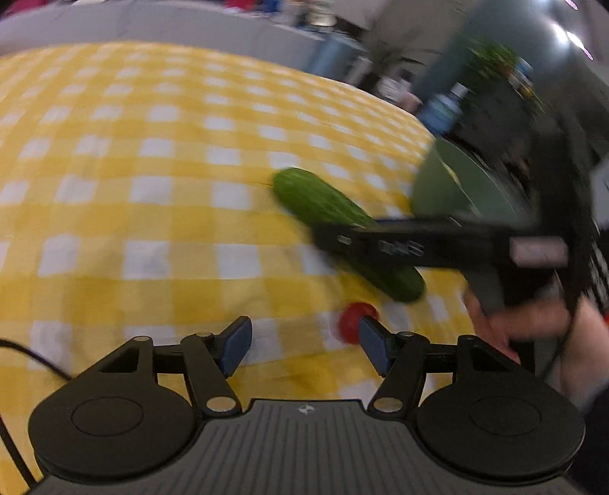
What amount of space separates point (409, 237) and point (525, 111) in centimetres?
355.7

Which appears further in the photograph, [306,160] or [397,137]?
[397,137]

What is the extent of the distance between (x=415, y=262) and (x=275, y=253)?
0.10 m

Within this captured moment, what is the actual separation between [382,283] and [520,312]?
105 millimetres

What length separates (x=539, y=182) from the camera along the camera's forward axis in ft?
0.32

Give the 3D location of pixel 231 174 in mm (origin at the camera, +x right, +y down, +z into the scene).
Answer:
(-62, -67, 228)

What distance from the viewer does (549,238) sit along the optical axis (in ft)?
0.31

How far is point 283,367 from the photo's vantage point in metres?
0.16

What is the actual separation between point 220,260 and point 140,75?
0.28 metres

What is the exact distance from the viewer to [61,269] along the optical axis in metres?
0.12

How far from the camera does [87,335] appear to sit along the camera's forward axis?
11.4cm

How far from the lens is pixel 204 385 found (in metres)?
0.07

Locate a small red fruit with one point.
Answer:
(352, 320)

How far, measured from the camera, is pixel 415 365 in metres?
0.08

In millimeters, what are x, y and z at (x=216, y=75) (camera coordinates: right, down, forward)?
(-124, -248, 324)

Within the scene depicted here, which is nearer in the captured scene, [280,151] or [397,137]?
[280,151]

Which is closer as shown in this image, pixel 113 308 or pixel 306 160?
pixel 113 308

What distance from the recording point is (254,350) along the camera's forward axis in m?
0.16
